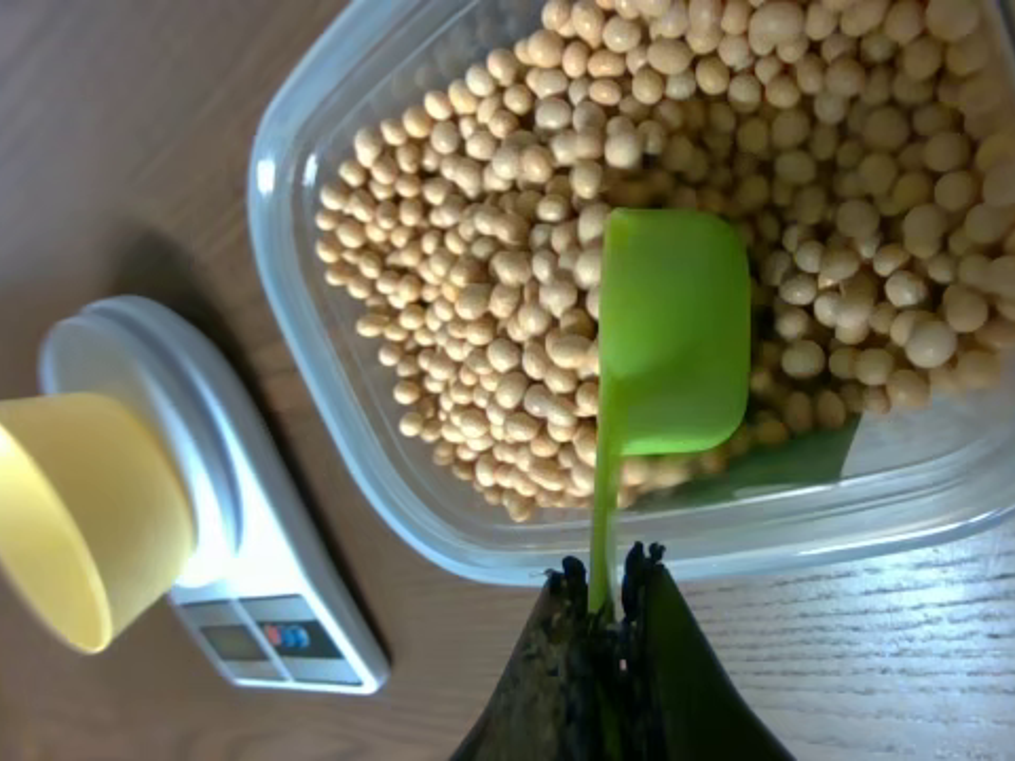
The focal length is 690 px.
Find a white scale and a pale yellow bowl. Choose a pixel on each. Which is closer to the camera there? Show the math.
White scale: at (263, 603), depth ≈ 33.3 cm
Pale yellow bowl: at (66, 474), depth ≈ 25.9 cm
Comparison: 25.9 < 33.3
Closer to the camera: pale yellow bowl
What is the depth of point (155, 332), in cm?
29.9
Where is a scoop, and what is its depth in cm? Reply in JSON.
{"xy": [675, 265], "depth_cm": 10.8}
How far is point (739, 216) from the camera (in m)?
0.125
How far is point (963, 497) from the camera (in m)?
0.099
